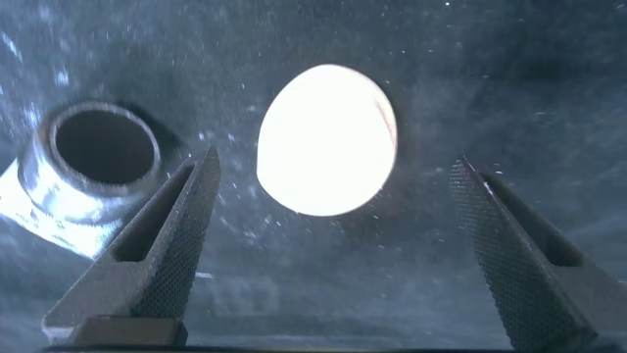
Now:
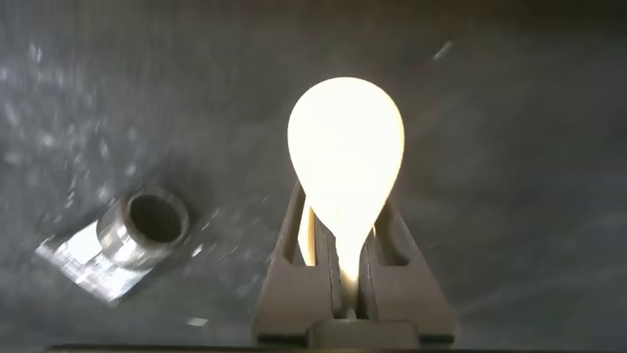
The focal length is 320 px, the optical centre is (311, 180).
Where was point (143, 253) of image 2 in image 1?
[95, 202]
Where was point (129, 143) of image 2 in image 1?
[45, 29]
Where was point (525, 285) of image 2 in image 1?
out of view
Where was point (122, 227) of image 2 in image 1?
[48, 168]
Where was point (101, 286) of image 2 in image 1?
[70, 243]
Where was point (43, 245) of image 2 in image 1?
out of view
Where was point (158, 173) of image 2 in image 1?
[104, 78]
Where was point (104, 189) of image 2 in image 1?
[33, 111]
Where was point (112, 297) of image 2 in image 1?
[89, 253]
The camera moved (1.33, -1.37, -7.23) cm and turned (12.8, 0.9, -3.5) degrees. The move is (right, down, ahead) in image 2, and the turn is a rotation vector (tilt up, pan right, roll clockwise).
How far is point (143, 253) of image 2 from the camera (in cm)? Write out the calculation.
In image 1: (95, 202)
Lens distortion: small
Without the rotation = (95, 202) rotated by (-12.8, -0.9, 3.5) degrees = (76, 262)
Shift in x = 76 - 143 = -67 px
Pixels from centre = 76 - 311 = -235 px
Depth = (focal length * move right - pixels from centre * move ahead) / shift = (320 * 1.33 - (-235) * (-7.23)) / (-67) = (425.6 - 1699.05) / (-67) = -1273.45 / (-67) = 19.0 cm
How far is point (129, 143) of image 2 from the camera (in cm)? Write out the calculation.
In image 1: (45, 29)
Lens distortion: small
Without the rotation = (45, 29) rotated by (-12.8, -0.9, 3.5) degrees = (65, 93)
Shift in x = 65 - 129 = -64 px
Pixels from centre = 65 - 311 = -246 px
Depth = (focal length * move right - pixels from centre * move ahead) / shift = (320 * 1.33 - (-246) * (-7.23)) / (-64) = (425.6 - 1778.58) / (-64) = -1352.98 / (-64) = 21.1 cm
